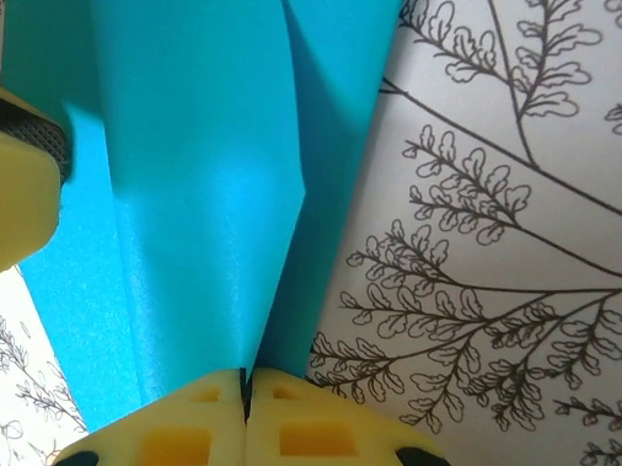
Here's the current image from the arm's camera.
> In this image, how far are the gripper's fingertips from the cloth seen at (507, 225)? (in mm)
~56 mm
